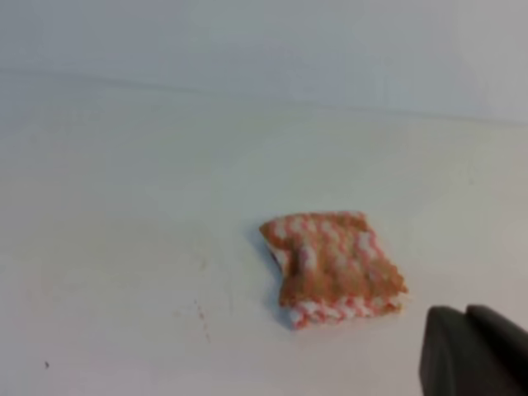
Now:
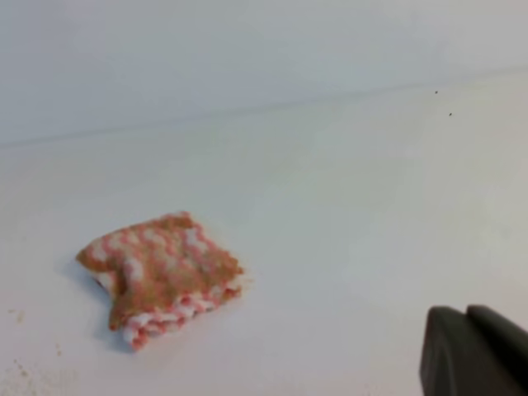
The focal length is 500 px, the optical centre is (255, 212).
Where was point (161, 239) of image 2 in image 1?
[335, 234]
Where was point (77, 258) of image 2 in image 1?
[261, 229]
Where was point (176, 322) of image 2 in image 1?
[337, 318]
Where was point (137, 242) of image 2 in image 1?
[314, 231]
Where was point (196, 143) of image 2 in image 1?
[383, 139]
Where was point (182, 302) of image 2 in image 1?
[346, 303]
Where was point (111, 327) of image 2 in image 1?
[280, 303]
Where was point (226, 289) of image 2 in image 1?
[388, 304]
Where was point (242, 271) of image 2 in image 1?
[406, 291]
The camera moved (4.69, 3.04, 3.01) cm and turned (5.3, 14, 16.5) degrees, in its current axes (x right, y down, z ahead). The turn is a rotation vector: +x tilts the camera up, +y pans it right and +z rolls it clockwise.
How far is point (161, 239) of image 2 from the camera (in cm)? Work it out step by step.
Same point in image 1: (335, 234)
Lens distortion: small
Corrected for the turn = (335, 234) rotated by (-5.3, -14, -16.5) degrees = (223, 274)
Disparity in x = 223 − 161 = 62 px
Pixels from centre = 223 − 255 = -32 px
Depth = (focal length × move right − pixels from centre × move ahead) ÷ disparity = (500 × 4.69 − (-32) × 3.01) ÷ 62 = (2345 − (-96.32)) ÷ 62 = 2441.32 ÷ 62 = 39.4 cm
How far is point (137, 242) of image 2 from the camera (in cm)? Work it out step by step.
Same point in image 1: (314, 231)
Lens distortion: small
Corrected for the turn = (314, 231) rotated by (-5.3, -14, -16.5) degrees = (203, 277)
Disparity in x = 203 − 137 = 66 px
Pixels from centre = 203 − 255 = -52 px
Depth = (focal length × move right − pixels from centre × move ahead) ÷ disparity = (500 × 4.69 − (-52) × 3.01) ÷ 66 = (2345 − (-156.52)) ÷ 66 = 2501.52 ÷ 66 = 37.9 cm
